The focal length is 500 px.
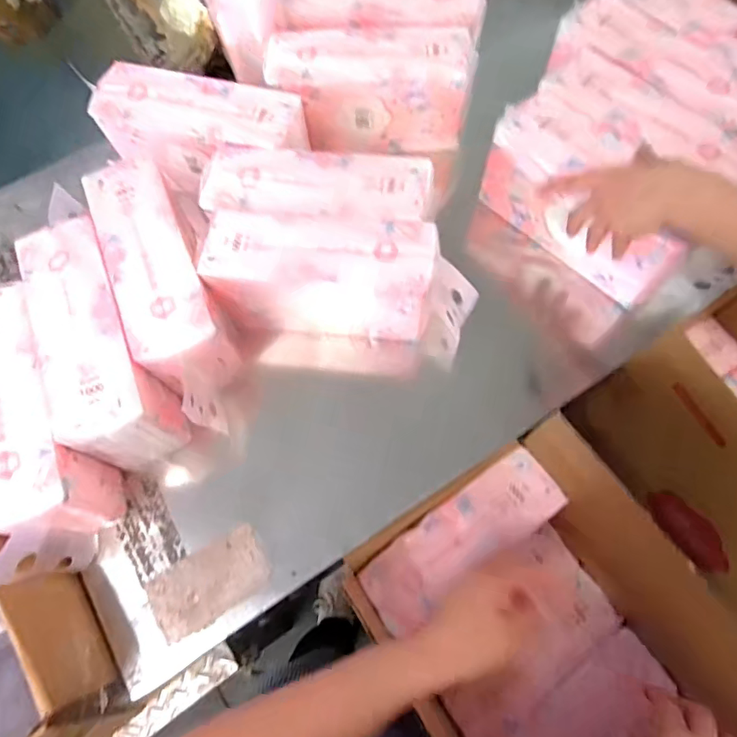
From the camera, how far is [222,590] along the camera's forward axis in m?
0.54

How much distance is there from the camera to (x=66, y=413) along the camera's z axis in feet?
1.60

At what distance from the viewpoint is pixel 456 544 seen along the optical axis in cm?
58.7

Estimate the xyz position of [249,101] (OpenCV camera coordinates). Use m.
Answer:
(-0.143, -0.321, 0.606)

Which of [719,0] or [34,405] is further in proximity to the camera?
[719,0]

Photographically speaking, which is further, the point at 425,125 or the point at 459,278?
the point at 425,125

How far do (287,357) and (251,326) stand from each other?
0.213 ft

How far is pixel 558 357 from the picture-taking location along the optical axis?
79.9 cm

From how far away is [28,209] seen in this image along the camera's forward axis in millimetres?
734

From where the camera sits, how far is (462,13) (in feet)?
2.11

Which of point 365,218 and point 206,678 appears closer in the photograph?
point 365,218

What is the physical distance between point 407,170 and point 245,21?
30.8cm

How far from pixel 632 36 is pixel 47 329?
753 mm

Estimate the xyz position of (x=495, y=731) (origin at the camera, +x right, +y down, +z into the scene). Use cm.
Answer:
(15.6, 44.8, 62.1)

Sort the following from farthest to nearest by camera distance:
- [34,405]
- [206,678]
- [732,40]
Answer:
[206,678]
[732,40]
[34,405]

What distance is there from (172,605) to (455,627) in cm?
31.9

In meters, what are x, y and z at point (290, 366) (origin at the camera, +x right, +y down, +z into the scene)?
(-0.106, -0.003, 0.680)

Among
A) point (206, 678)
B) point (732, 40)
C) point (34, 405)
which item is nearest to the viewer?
point (34, 405)

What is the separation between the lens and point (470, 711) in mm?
630

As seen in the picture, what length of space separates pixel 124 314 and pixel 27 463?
16.8 centimetres

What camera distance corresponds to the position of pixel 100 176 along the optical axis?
581 mm

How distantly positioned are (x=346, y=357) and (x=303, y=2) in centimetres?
46.2

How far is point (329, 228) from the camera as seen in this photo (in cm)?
55.2
